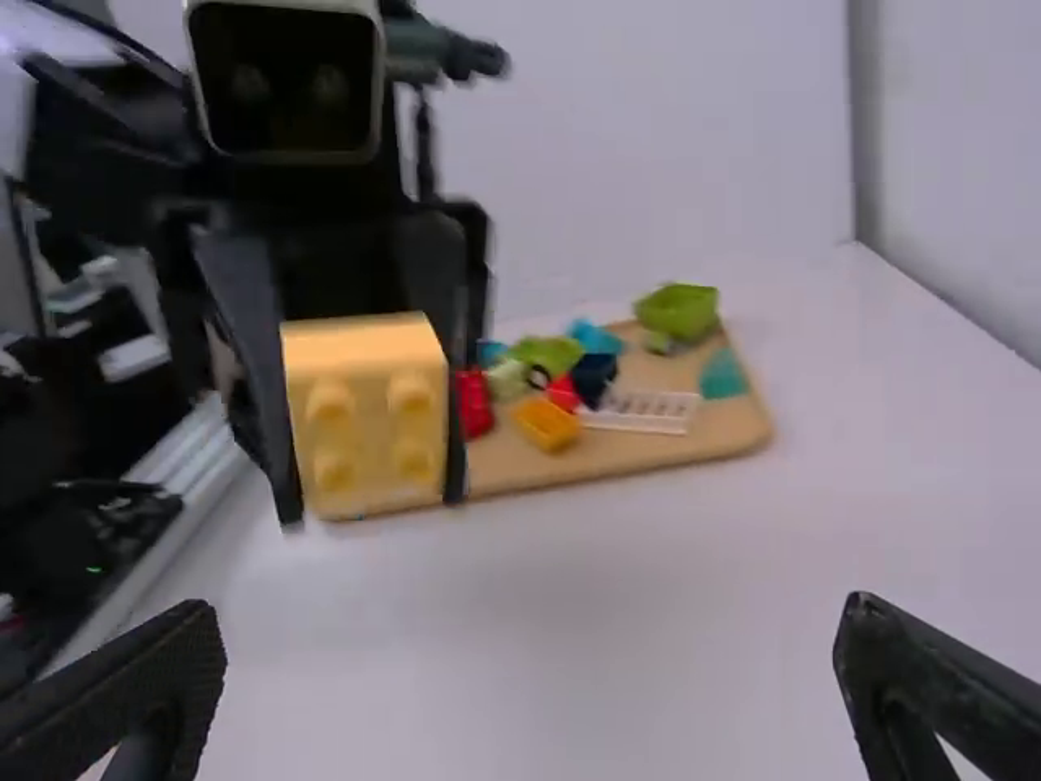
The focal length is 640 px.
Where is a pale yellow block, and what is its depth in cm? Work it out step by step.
Position in the image: (366, 378)
Edges: (360, 317), (381, 502)
Apparent size = √((381 - 360)² + (502 - 317)²) = 186 px
Real size ≈ 4.1 cm
Depth = focal length × real size / apparent size = 640 × 4.1 / 186 = 14.1 cm
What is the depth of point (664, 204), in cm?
78.2
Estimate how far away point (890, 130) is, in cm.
68.2
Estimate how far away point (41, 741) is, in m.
0.062
